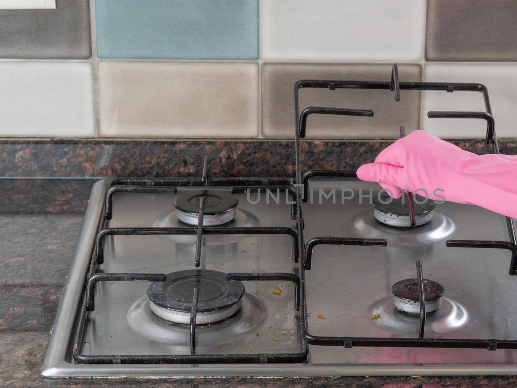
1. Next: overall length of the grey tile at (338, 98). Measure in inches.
About 8.3 inches.
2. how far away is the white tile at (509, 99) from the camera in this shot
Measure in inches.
About 51.4 inches.
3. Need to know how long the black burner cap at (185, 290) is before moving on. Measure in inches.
About 3.9 inches.
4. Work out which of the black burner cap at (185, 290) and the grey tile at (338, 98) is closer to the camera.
The black burner cap.
